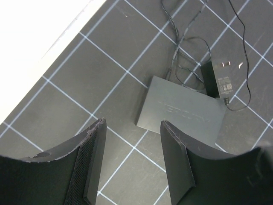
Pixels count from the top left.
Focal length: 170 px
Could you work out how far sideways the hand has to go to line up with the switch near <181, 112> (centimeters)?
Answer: 9.1 cm to the right.
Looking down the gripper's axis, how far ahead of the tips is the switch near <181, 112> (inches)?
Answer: 4.4 in.
